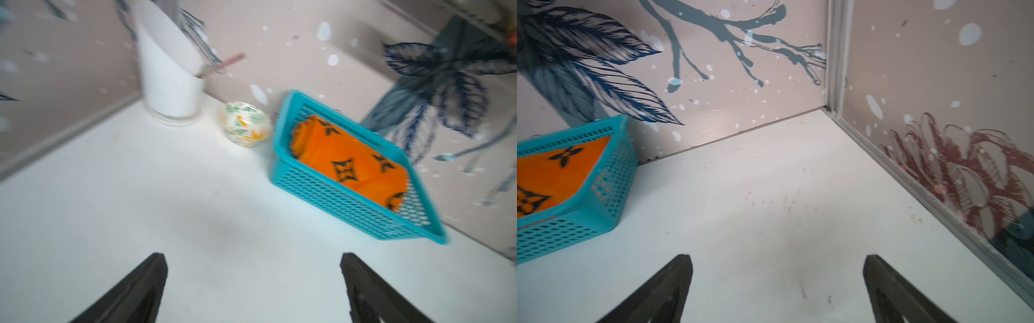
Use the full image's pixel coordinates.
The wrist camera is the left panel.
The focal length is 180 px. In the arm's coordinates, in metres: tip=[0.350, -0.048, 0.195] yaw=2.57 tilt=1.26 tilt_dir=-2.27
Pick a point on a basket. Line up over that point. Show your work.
Basket: at (335, 207)
Going straight down, the gripper lands at: (198, 309)
Offset right in the image ≈ 0.229 m
Offset up in the image ≈ 0.157 m
Image right, in the arm's axes = (cos(yaw), sin(yaw)) = (cos(2.57), sin(2.57)) = (-0.841, 0.541)
Image up, in the arm's axes = (-sin(yaw), cos(yaw)) = (-0.541, -0.841)
Move = offset right × image right + offset up × image up = 0.229 × (-0.841, 0.541) + 0.157 × (-0.541, -0.841) = (-0.278, -0.008) m
Target = tip + move = (0.350, -0.048) + (-0.278, -0.008) = (0.072, -0.056) m
Length of the move = √((-0.278)² + (-0.008)²) = 0.278 m
Lined up before moving (within 0.02 m)? 0.278 ≥ 0.02, so no
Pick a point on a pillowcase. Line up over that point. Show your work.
Pillowcase: at (349, 159)
Going straight down, the gripper lands at: (198, 309)
Offset right in the image ≈ 0.262 m
Offset up in the image ≈ 0.248 m
Image right, in the arm's axes = (cos(yaw), sin(yaw)) = (cos(2.57), sin(2.57)) = (-0.841, 0.541)
Image up, in the arm's axes = (-sin(yaw), cos(yaw)) = (-0.541, -0.841)
Move = offset right × image right + offset up × image up = 0.262 × (-0.841, 0.541) + 0.248 × (-0.541, -0.841) = (-0.355, -0.067) m
Target = tip + move = (0.350, -0.048) + (-0.355, -0.067) = (-0.005, -0.115) m
Length of the move = √((-0.355)² + (-0.067)²) = 0.361 m
Lined up before moving (within 0.02 m)? 0.361 ≥ 0.02, so no
